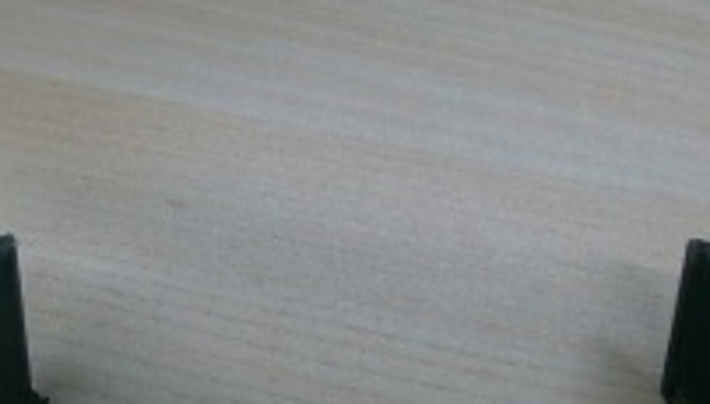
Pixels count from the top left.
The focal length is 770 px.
Query: How far does the camera sit from the surface at x=462, y=310?
Result: 0.108 meters
Query: What's the distance from my viewpoint to the surface at x=363, y=296?
Result: 0.107 meters
Query: the camera and the surface at x=328, y=15 more than 0.1 meters apart?
Result: yes
Query: Estimate the camera's range to the surface at x=641, y=216.
Result: 0.119 meters
Query: Compute the depth of the surface at x=465, y=258 in camera coordinates.
Result: 0.112 meters
Query: What depth does the camera see the surface at x=321, y=339 at?
Result: 0.104 meters
Query: Please report the distance between the lens and the surface at x=36, y=29.
Result: 0.127 meters
